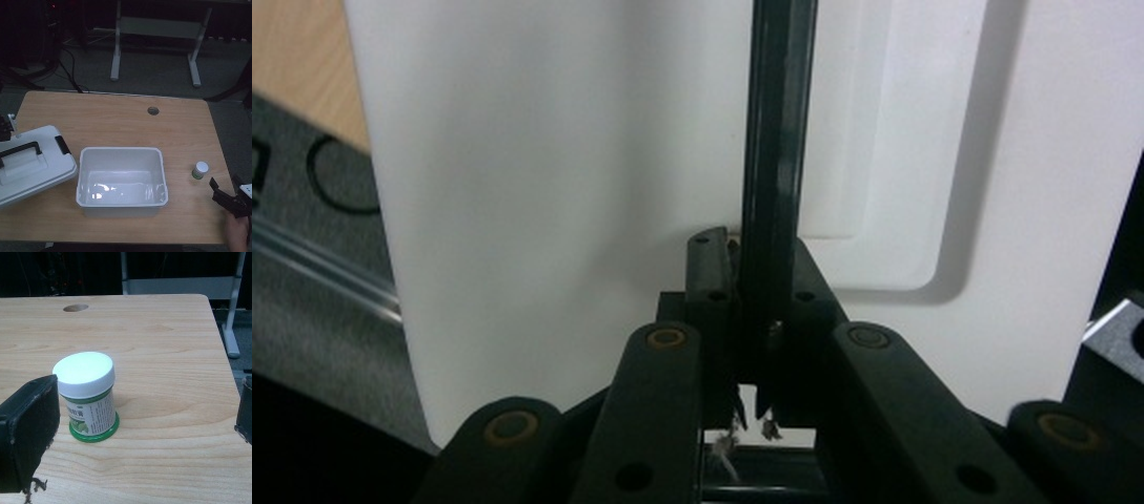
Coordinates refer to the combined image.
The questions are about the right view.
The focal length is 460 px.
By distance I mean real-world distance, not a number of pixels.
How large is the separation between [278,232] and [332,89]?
0.970 meters

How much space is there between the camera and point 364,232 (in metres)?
0.975

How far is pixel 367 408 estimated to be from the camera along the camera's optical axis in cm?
112.1

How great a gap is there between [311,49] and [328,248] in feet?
3.053

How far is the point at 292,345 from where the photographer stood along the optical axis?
105.9cm

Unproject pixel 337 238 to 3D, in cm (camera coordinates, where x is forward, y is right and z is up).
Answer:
(97.8, -78.0, 3.1)

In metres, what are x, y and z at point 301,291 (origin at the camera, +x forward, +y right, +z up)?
(1.011, -0.886, -0.086)

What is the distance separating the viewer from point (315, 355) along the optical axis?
1.070m

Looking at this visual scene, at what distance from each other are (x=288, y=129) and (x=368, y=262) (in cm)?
30.0

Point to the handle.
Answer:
[776,158]

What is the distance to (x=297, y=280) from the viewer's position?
1.002 metres

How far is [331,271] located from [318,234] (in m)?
0.086

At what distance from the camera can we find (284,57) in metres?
0.266

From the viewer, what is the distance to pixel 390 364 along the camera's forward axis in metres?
1.077

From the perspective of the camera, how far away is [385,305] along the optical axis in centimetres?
102.4
